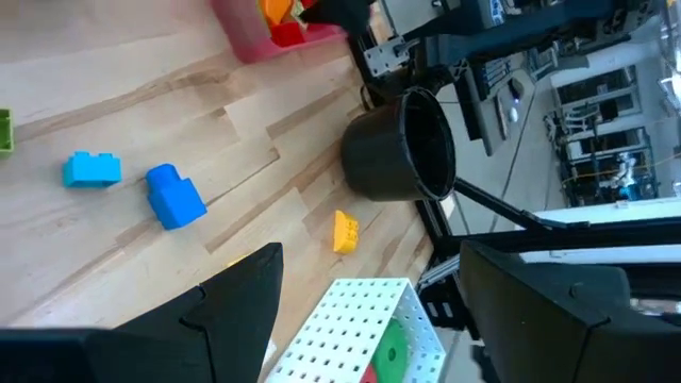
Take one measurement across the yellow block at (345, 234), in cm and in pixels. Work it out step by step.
Physical size ~ 5.8 cm
Edge pixels: (344, 253), (347, 215)
Size in the image = sqrt((347 - 344)**2 + (253 - 215)**2) = 38 px
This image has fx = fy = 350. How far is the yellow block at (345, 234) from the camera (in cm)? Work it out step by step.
Distance from the camera = focal length * physical size / size in the image = 350 * 5.8 / 38 = 53.4 cm
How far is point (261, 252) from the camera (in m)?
0.097
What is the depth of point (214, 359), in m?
0.061
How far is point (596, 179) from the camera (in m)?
4.370
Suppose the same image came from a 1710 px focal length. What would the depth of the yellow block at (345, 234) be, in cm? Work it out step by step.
Distance from the camera = focal length * physical size / size in the image = 1710 * 5.8 / 38 = 261.0 cm
